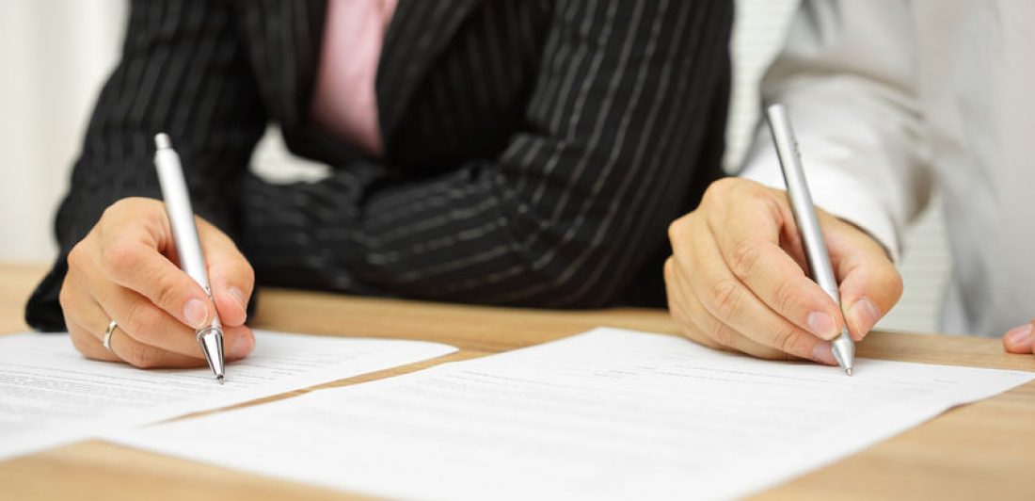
Question: between the silver ballpoint pen at (807, 225) and the shirt cuff which is further from camera
Answer: The shirt cuff

Question: Would you say the point at (763, 326) or the point at (453, 140) is farther from the camera?
Answer: The point at (453, 140)

Question: Is the point at (135, 245) less than 40 in away from where the picture was taken?
Answer: Yes

Question: Range to the point at (615, 251) in inches?
Answer: 34.1 in

